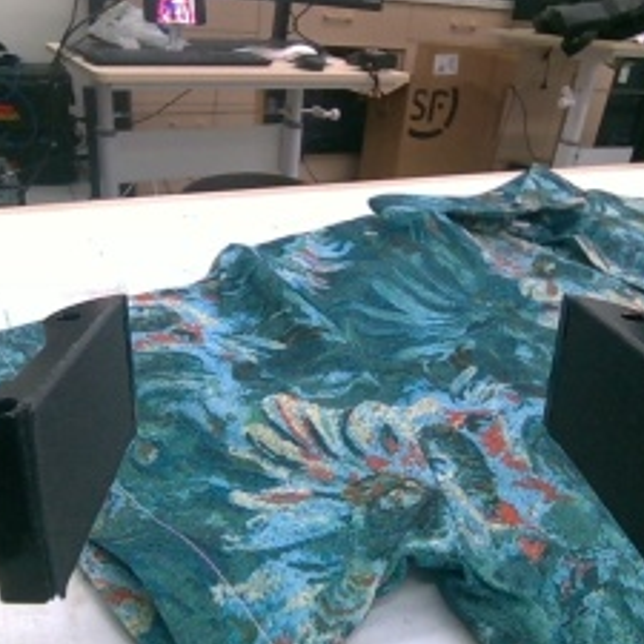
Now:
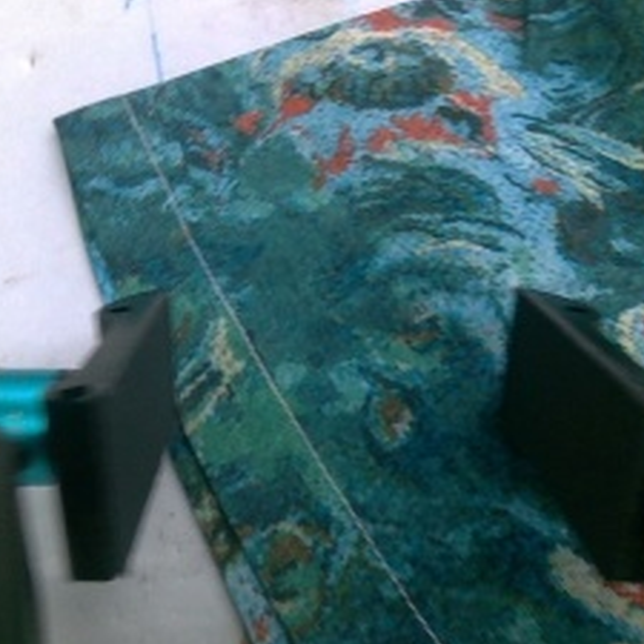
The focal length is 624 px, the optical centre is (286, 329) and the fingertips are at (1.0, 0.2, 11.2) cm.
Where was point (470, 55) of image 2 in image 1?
[191, 310]
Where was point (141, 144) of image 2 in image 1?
out of view
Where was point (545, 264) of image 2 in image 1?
[226, 383]
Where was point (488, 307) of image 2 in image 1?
[198, 405]
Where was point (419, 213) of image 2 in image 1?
[161, 371]
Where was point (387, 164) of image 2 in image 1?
[144, 353]
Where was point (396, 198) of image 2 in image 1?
[149, 366]
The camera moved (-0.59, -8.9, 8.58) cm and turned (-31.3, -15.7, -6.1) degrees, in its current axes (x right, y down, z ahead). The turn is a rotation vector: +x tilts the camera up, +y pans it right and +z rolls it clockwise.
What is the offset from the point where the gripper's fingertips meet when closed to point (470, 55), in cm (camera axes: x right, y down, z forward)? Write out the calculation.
Same point in image 1: (191, 310)
Lens distortion: small
Corrected for the turn = (191, 310) rotated by (31.3, 15.7, 6.1) degrees = (390, -80)
Disparity in y = -80 - 55 = -135 px
Pixels from centre = -80 - 329 = -409 px
Depth = (focal length · move down - pixels from centre · move ahead) / disparity = (624 · (-8.9) - (-409) · 8.58) / (-135) = (-5553.6 - (-3509.22)) / (-135) = -2044.38 / (-135) = 15.1 cm
Right of the camera = (x - centre x) · depth / focal length = (470 - 286) · 15.1 / 624 = 4.5 cm
Down from the camera = (y - centre y) · depth / focal length = (55 - 329) · 15.1 / 624 = -6.6 cm
Offset = (right, down, depth) - fingertips = (4.5, -6.6, 15.1) - (1.0, 0.2, 11.2) = (3.5, -6.8, 3.9) cm
Between the fingers? no
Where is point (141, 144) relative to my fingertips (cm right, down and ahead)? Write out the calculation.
Same point in image 1: out of view, so can't triangulate
Depth ≈ 14.4 cm
Right of the camera = (x - centre x) · depth / focal length = (141 - 286) · 14.4 / 624 = -3.3 cm
Down from the camera = (y - centre y) · depth / focal length = (144 - 329) · 14.4 / 624 = -4.3 cm
Offset = (right, down, depth) - fingertips = (-3.3, -4.3, 14.4) - (1.0, 0.2, 11.2) = (-4.3, -4.5, 3.2) cm
Between the fingers? no
